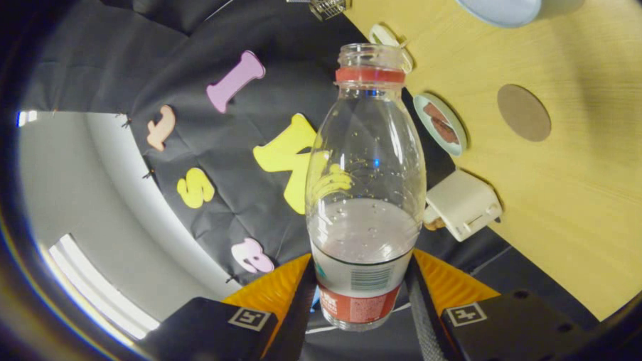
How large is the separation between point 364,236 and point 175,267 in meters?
2.803

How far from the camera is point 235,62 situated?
2.682 feet

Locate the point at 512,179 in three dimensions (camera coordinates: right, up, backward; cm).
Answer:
(44.6, -0.8, -41.3)

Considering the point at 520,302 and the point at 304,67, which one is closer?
the point at 520,302

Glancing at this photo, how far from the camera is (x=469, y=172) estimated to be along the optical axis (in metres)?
0.641

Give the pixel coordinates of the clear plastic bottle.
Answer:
(365, 196)

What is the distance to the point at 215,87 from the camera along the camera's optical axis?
87.0cm

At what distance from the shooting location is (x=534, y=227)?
1.341 ft

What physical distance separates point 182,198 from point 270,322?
1.344 m

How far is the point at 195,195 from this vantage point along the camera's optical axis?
3.675ft

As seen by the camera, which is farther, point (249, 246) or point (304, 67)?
point (249, 246)

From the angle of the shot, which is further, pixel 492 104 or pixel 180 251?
pixel 180 251

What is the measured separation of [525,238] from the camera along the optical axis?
1.588 feet

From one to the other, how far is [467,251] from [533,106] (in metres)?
0.829

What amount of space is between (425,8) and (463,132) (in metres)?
0.353

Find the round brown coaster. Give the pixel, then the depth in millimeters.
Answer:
(524,112), 246 millimeters

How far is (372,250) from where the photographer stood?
0.099 metres

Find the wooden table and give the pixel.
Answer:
[606, 182]

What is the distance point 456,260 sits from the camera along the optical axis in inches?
33.15

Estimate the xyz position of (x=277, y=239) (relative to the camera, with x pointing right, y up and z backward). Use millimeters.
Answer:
(-208, -313, -1045)
